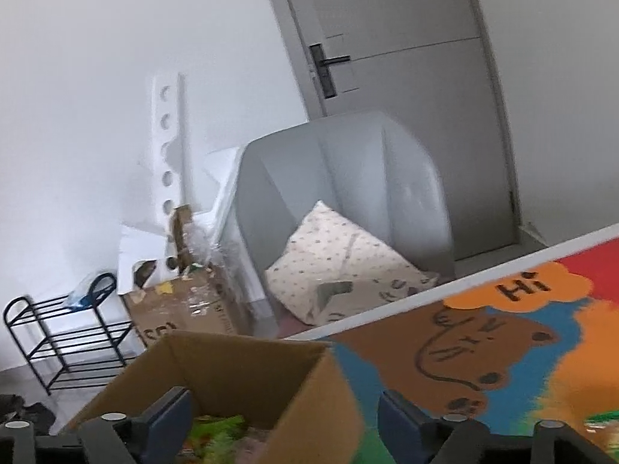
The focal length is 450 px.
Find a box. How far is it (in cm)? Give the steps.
Position in the image: (200, 302)
Endpoints: (136, 329), (235, 296)
Span in the image = √((235 − 136)² + (329 − 296)²) = 104 px
Real span ≈ 42.3 cm
Depth = focal length × real span / span in the image = 450 × 42.3 / 104 = 183.0 cm
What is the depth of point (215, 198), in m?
1.76
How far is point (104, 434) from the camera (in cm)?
8.3
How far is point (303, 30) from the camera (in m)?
1.57
